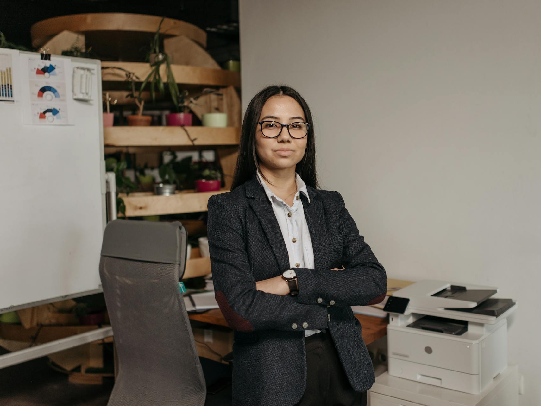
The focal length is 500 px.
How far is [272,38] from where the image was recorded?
3039mm

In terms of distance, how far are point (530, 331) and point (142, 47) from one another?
2.69 m

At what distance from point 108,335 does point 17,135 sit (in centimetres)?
105

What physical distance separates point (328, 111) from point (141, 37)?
1385mm

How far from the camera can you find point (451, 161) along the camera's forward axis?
2389 mm

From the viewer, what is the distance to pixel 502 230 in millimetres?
2261

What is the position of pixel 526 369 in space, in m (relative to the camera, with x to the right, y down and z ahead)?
(1.15, 0.75, 2.26)

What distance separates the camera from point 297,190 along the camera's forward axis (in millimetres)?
1591

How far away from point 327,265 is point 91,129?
152 centimetres

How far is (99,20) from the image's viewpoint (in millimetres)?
3018

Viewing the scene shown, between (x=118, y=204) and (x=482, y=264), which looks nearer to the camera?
(x=482, y=264)

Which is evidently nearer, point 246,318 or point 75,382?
point 246,318

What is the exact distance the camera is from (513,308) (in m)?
2.14

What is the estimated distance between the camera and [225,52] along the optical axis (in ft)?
12.0

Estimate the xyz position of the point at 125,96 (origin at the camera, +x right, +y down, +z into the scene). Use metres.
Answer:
(-0.95, -0.69, 3.29)

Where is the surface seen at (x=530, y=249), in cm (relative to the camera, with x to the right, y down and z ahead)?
(114, 20, 219)

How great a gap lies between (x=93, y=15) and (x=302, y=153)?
2105mm

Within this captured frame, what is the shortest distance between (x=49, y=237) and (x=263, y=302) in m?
1.40

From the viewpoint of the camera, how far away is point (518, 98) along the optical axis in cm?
218

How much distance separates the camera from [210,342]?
2.75 metres

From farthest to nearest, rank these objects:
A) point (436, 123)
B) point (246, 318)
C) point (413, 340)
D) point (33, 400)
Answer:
point (33, 400)
point (436, 123)
point (413, 340)
point (246, 318)

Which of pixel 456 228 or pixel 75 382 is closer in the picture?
pixel 456 228

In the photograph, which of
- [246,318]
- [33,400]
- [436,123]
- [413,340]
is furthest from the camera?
[33,400]
